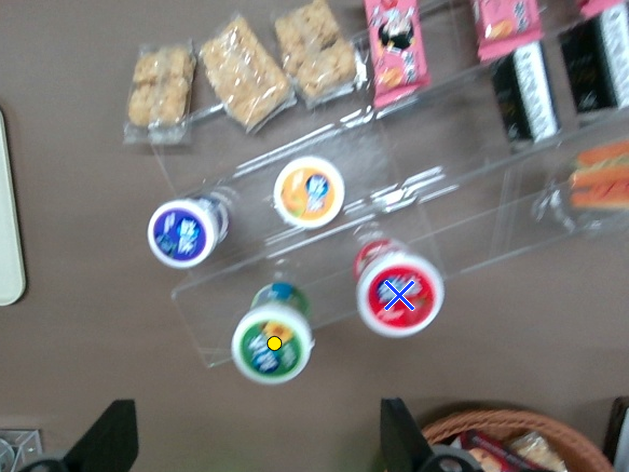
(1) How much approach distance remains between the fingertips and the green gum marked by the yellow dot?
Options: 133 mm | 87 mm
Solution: 133 mm
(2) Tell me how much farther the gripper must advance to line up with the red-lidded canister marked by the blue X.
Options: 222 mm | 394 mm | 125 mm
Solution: 125 mm
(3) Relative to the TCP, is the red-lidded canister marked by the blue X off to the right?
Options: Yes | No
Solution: Yes
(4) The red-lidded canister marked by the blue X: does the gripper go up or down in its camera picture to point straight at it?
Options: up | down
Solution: up
